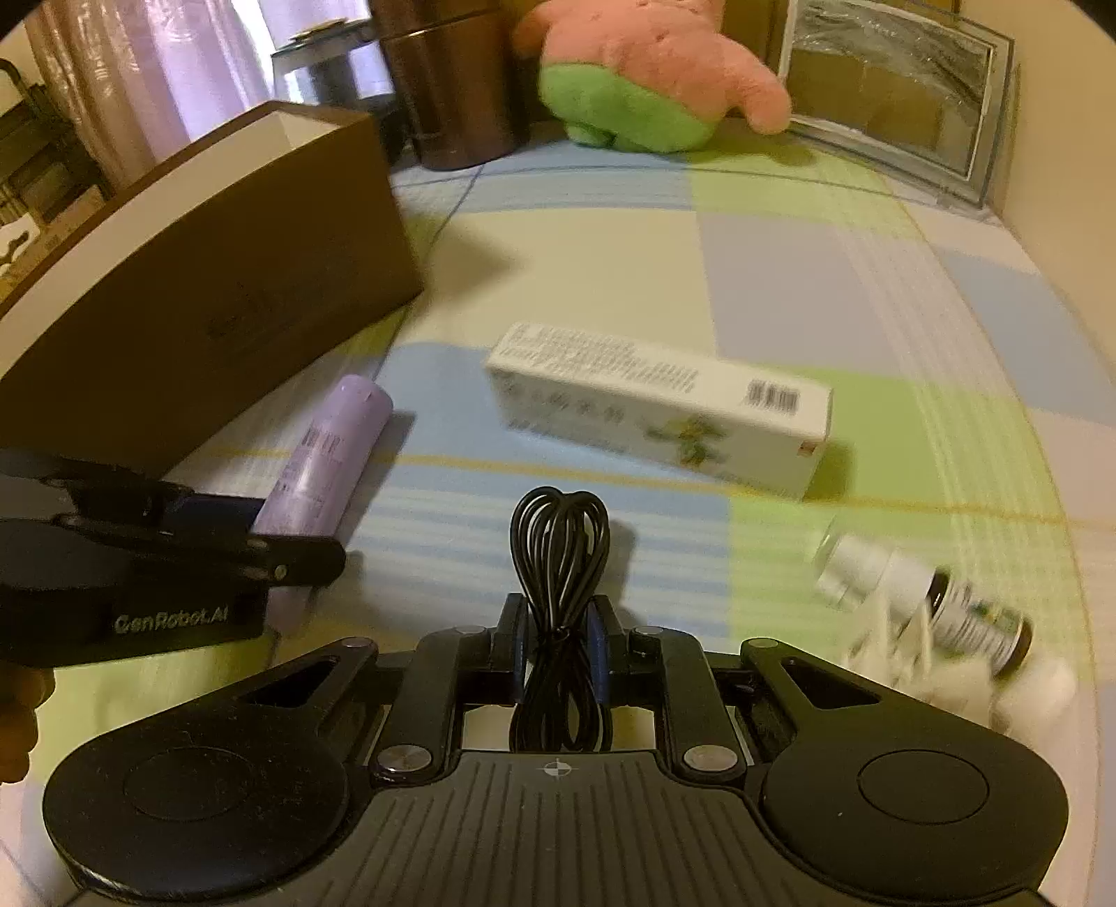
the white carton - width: 0.043 metres
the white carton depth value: 0.175 metres
